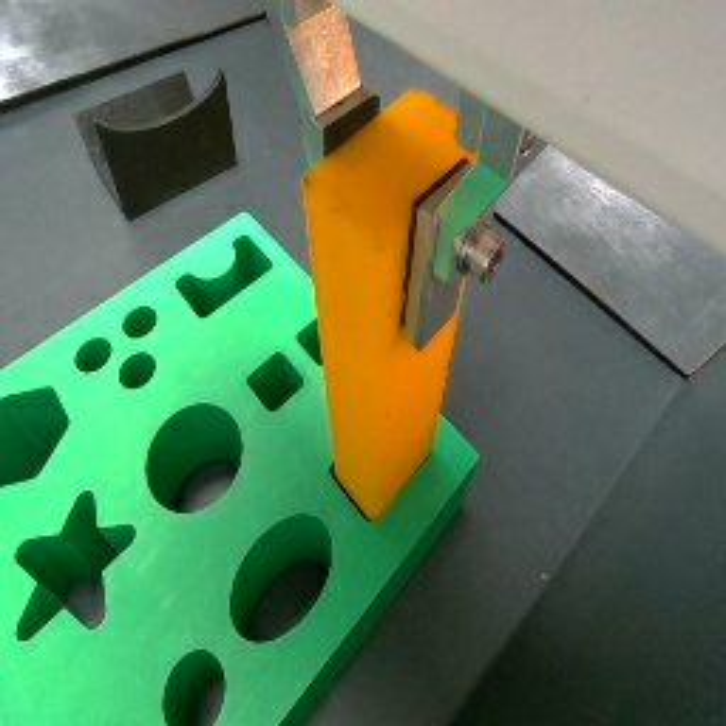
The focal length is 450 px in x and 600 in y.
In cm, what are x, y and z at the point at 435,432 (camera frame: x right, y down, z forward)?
(4.3, 2.7, 23.9)

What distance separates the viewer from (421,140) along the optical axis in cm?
12.9

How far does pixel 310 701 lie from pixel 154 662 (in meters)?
0.074

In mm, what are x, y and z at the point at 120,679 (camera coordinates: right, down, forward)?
(-103, 103, 193)

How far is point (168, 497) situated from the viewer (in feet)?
0.903

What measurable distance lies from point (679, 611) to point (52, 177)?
1.828ft

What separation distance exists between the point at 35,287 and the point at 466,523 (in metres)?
0.376

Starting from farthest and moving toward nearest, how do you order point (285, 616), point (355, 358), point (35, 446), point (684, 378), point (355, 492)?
point (684, 378)
point (35, 446)
point (285, 616)
point (355, 492)
point (355, 358)

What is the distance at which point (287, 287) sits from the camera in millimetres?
312

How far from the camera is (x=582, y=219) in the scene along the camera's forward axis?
392 millimetres

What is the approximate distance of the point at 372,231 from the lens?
114 mm

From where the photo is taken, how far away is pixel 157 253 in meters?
0.399

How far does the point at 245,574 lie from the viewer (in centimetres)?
22.7

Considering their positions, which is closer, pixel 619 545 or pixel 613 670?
pixel 613 670

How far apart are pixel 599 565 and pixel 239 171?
0.411 m

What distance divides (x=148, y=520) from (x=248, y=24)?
1.953 ft

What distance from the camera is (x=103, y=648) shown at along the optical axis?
19.9 cm

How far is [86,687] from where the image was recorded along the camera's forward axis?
0.627 ft

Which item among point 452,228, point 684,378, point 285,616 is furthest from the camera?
point 684,378

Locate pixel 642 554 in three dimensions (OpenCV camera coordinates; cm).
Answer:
(13.7, 6.8, 21.0)

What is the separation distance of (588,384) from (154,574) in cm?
31.4

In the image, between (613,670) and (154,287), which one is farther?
(154,287)

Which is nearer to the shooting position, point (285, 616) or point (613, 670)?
point (613, 670)
